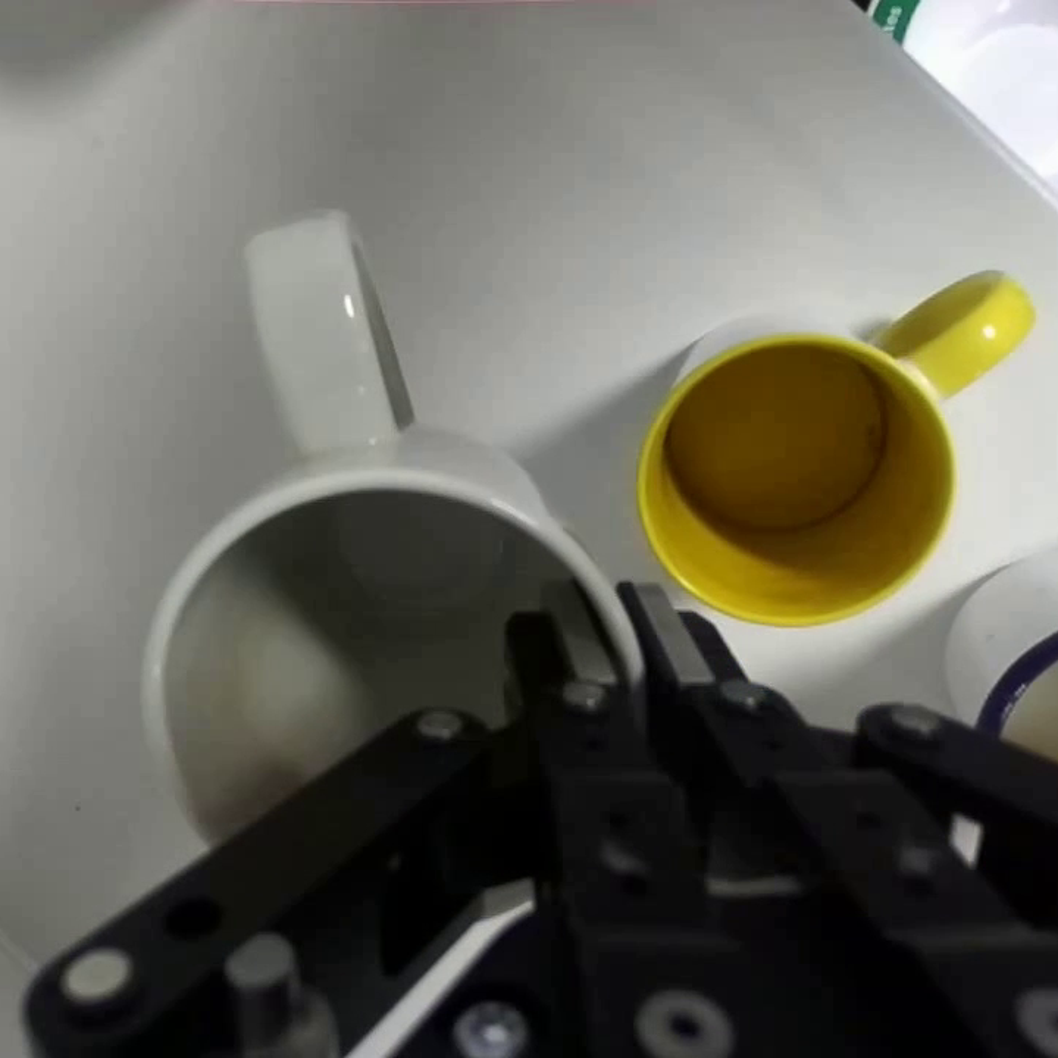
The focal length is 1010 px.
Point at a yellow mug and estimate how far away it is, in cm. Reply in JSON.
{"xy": [797, 465], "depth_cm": 35.1}
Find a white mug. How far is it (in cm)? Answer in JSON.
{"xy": [340, 597], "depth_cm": 21.7}
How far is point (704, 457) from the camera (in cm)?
35.8
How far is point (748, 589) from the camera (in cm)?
30.1
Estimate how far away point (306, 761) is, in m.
0.19
